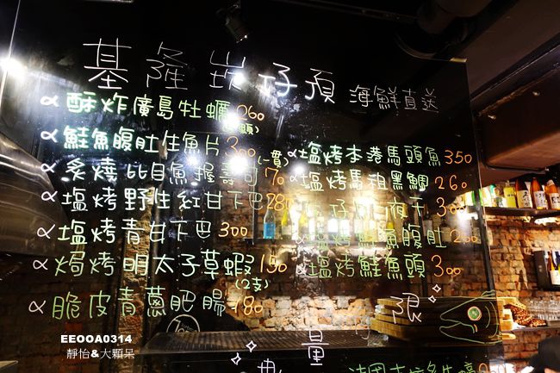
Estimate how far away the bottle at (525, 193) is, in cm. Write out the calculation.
Endpoints: (521, 179), (525, 208)
Physical span ~ 25.0 cm
Span in pixels = sqrt((525 - 521)**2 + (208 - 179)**2) = 29 px
Focal length ~ 370 px
Depth = focal length * physical span / span in pixels = 370 * 25.0 / 29 = 319.0 cm
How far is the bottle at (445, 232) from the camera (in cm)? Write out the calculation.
Endpoints: (443, 218), (447, 243)
Physical span ~ 21.1 cm
Span in pixels = sqrt((447 - 443)**2 + (243 - 218)**2) = 25 px
Depth = focal length * physical span / span in pixels = 370 * 21.1 / 25 = 312.3 cm
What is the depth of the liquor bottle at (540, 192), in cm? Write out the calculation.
Endpoints: (535, 178), (541, 209)
Physical span ~ 27.5 cm
Span in pixels = sqrt((541 - 535)**2 + (209 - 178)**2) = 32 px
Depth = focal length * physical span / span in pixels = 370 * 27.5 / 32 = 318.0 cm
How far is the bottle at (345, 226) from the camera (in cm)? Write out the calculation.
Endpoints: (345, 213), (348, 237)
Physical span ~ 19.9 cm
Span in pixels = sqrt((348 - 345)**2 + (237 - 213)**2) = 24 px
Depth = focal length * physical span / span in pixels = 370 * 19.9 / 24 = 306.8 cm
